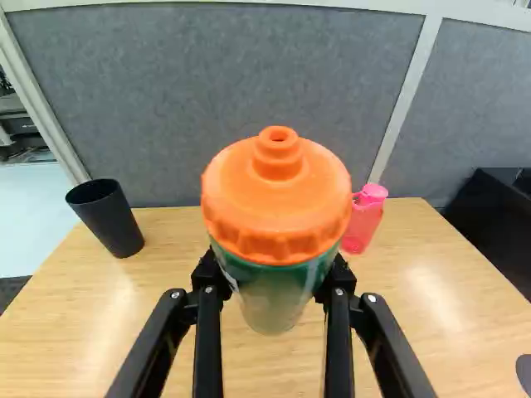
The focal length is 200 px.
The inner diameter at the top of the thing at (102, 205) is 8 cm.
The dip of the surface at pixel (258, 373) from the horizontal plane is 0°.
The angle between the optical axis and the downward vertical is 53°.
